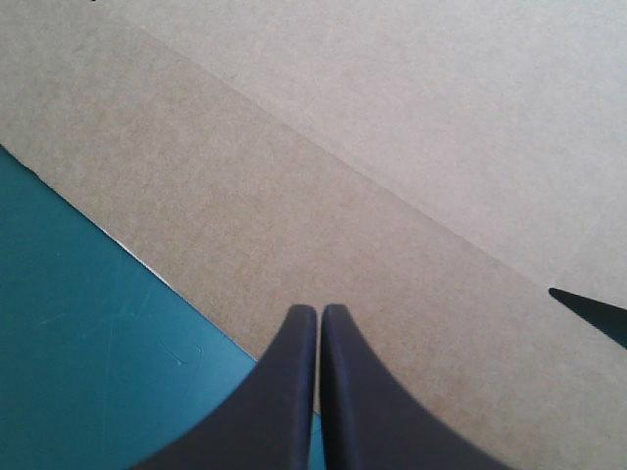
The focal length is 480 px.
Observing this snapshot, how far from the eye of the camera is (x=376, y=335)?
222 millimetres

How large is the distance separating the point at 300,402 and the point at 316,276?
157mm

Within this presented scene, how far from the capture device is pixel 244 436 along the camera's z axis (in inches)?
2.61

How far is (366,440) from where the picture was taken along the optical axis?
2.60 inches

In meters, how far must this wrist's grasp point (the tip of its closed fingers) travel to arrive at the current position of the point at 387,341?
0.107

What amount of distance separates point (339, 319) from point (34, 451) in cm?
17.8

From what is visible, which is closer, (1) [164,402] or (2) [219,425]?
(2) [219,425]

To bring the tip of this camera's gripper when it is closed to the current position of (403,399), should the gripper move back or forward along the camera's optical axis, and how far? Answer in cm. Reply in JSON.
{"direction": "back", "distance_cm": 4.4}

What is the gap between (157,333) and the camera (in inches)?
8.87

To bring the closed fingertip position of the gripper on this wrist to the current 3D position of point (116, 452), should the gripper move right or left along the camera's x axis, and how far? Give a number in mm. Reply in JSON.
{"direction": "left", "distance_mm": 84}

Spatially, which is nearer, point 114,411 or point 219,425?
point 219,425

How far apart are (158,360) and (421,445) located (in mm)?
181

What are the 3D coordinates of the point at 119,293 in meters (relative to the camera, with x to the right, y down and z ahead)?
(-0.093, 0.039, 0.234)

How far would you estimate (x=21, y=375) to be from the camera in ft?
0.724

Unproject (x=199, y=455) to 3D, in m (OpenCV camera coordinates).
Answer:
(-0.014, 0.030, 0.061)

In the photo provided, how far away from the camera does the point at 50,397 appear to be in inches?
8.53

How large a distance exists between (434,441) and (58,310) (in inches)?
8.48

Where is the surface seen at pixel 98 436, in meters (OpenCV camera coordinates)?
(-0.092, 0.096, 0.210)

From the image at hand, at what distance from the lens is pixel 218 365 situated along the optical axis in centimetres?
21.7

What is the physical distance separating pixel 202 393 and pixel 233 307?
39mm

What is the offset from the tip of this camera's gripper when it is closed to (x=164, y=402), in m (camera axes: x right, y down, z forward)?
(-0.066, 0.051, 0.091)

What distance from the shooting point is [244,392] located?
80 millimetres

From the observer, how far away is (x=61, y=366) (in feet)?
0.728
